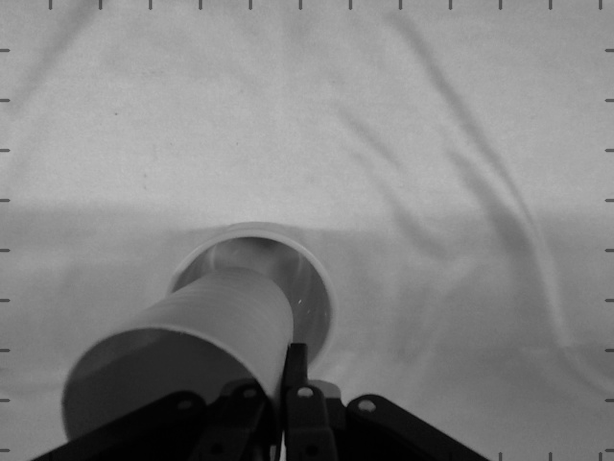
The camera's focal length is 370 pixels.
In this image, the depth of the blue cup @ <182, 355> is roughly 0.181 meters.
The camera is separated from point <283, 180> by 0.277 meters.
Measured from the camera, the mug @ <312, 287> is 0.288 meters away.
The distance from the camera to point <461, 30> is 0.276 meters.
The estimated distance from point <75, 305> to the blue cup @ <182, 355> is 0.145 meters.
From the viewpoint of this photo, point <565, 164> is 0.297 meters away.
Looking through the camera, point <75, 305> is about 0.273 meters away.
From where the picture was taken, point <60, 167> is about 0.260 meters away.
